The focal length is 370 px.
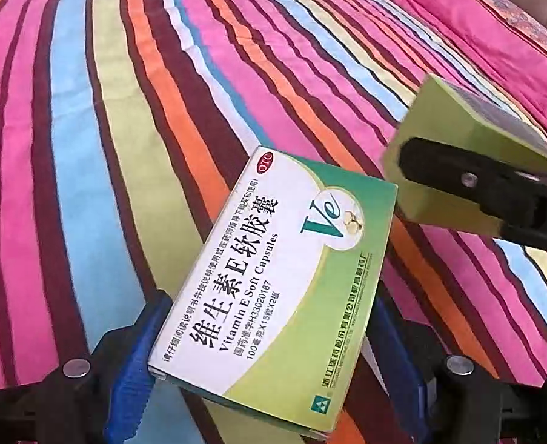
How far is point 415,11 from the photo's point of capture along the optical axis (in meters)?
0.624

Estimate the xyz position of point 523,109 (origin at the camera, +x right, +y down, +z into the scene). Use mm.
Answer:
(398, -174, 476)

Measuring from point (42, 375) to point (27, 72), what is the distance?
222mm

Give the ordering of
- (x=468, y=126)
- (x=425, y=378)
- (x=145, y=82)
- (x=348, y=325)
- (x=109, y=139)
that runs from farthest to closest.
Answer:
(x=145, y=82) > (x=109, y=139) > (x=468, y=126) > (x=348, y=325) > (x=425, y=378)

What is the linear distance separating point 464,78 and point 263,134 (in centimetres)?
39.3

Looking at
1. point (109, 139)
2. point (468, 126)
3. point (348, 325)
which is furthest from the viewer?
point (109, 139)

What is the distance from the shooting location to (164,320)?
0.095 m

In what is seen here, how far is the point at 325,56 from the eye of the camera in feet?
1.168

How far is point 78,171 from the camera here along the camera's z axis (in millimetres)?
187

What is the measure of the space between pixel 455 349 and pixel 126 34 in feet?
1.138

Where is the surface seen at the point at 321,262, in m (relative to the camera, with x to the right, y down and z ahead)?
(0.014, 0.012, 0.106)

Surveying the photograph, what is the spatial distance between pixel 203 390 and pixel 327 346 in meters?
0.034

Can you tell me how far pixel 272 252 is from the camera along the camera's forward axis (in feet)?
0.349

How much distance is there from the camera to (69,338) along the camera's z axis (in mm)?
135

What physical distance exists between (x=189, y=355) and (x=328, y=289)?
0.137 feet

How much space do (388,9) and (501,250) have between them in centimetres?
52.9

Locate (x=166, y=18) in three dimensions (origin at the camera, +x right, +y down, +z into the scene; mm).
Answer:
(-105, -199, 317)

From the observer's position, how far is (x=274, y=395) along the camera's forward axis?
0.282 feet

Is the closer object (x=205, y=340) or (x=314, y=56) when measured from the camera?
(x=205, y=340)

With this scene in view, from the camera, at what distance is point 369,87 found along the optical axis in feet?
1.108

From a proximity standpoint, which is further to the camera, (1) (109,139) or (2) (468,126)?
(1) (109,139)

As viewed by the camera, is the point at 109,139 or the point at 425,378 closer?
the point at 425,378

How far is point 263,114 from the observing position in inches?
10.25
